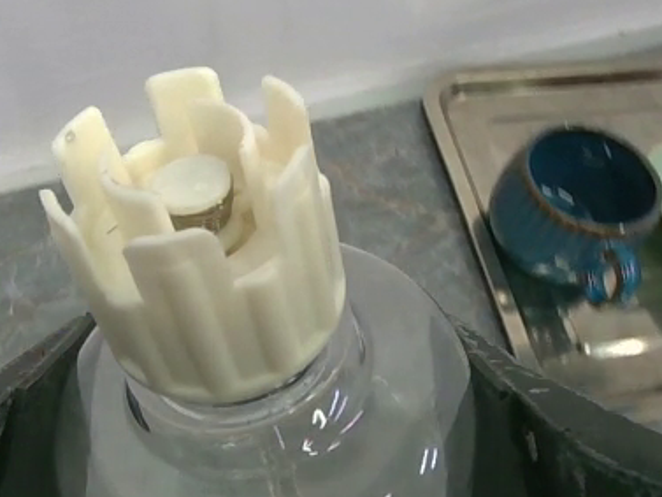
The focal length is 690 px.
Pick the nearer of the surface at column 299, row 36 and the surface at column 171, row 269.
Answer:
surface at column 171, row 269
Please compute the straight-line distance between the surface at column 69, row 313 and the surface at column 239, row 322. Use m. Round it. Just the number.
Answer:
0.32
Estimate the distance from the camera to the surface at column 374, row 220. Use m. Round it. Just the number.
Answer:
0.43
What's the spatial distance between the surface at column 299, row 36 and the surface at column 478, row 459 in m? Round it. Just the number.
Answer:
0.38
